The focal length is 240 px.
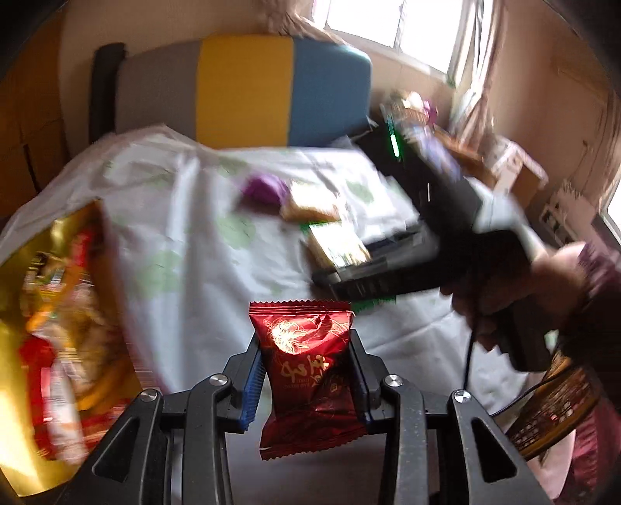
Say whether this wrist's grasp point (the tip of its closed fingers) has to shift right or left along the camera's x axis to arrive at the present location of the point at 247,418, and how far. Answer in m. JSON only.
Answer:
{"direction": "left", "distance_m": 0.019}

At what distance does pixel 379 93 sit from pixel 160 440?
5.166 feet

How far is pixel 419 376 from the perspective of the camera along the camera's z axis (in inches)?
6.37

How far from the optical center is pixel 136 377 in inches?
4.99

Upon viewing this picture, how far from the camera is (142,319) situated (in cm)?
15.8

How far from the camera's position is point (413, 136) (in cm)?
9.4

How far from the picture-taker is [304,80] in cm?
72.2

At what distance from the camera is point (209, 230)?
0.786 feet

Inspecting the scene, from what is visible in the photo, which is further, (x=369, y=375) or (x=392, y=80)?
(x=392, y=80)

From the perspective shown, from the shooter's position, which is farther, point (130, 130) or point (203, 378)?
point (130, 130)

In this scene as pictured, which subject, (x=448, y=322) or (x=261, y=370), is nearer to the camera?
(x=261, y=370)

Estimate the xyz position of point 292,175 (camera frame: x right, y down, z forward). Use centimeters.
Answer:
(-2.0, -14.9, 35.1)

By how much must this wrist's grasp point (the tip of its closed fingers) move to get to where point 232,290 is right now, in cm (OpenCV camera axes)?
(-6.0, -1.9, 6.2)

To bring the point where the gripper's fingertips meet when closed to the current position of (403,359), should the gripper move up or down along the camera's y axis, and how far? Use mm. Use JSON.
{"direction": "down", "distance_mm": 36}

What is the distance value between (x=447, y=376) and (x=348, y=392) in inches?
5.15

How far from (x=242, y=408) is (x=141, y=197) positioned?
32.9 cm

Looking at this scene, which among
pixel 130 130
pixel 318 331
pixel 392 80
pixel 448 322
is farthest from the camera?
pixel 392 80

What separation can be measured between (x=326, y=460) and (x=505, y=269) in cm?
14.9

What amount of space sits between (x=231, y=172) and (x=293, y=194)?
129 mm

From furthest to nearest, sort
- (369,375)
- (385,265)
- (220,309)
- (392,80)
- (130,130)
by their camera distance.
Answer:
(392,80) > (130,130) > (220,309) > (385,265) > (369,375)

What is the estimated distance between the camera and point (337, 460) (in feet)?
0.378

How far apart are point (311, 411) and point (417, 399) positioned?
0.041 m

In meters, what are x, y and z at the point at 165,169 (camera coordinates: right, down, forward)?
(-0.232, -0.169, 0.321)

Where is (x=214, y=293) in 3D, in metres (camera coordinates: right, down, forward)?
(-0.075, 0.018, 0.189)

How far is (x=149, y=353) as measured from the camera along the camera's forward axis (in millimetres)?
142

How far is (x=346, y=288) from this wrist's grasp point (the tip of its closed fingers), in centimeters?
3.8

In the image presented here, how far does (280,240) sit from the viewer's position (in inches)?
9.65
